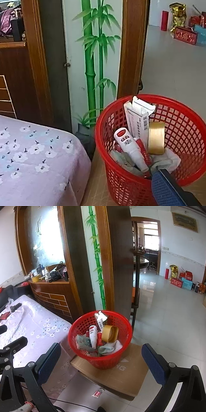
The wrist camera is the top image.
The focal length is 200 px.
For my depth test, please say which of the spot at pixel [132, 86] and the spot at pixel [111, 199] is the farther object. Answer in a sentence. It's the spot at pixel [132, 86].
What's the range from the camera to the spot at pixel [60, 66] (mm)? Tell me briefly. Roughly 617 millimeters.
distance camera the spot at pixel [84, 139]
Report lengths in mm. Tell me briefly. Approximately 879 millimeters.
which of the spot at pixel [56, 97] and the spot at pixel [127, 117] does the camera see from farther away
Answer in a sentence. The spot at pixel [56, 97] lies farther out.
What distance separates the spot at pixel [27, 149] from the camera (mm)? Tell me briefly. 309 millimeters or so.
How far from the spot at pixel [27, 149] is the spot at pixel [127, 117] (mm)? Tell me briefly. Straight line: 203 millimeters.
